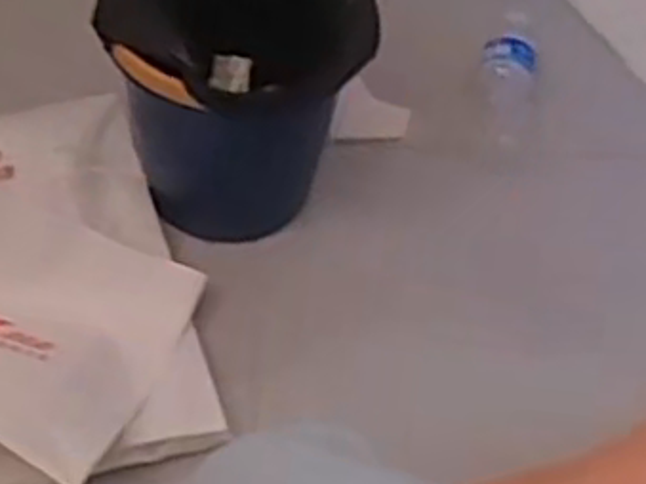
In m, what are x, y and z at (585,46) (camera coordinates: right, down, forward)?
(0.353, -0.261, 1.560)

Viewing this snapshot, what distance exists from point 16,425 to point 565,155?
0.797 meters

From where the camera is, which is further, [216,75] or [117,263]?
[216,75]

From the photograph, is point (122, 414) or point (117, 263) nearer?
point (122, 414)

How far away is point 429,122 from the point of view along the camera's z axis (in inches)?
56.74

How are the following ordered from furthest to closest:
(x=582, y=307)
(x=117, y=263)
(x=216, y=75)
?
(x=582, y=307) > (x=216, y=75) > (x=117, y=263)

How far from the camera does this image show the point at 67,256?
1.198 meters

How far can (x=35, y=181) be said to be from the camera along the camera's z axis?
1223mm

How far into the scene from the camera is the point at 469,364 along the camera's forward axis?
151.4 cm

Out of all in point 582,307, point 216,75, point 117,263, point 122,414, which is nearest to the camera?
point 122,414

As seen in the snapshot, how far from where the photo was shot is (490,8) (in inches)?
74.81

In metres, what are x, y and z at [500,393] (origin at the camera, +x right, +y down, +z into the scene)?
(0.243, 0.210, 1.550)

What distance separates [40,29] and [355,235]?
2.224ft

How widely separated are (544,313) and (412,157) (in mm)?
281

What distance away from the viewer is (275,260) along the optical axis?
134.0 centimetres

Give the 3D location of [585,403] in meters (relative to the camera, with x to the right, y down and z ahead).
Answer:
(0.369, 0.228, 1.589)

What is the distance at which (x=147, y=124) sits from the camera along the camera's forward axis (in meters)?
1.239

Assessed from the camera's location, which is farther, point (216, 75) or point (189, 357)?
point (216, 75)

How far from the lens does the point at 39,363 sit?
111.0 centimetres

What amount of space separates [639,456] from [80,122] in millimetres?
1012

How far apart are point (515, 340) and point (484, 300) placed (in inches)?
3.40

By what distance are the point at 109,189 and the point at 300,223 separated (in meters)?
0.227

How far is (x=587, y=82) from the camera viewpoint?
60.33 inches
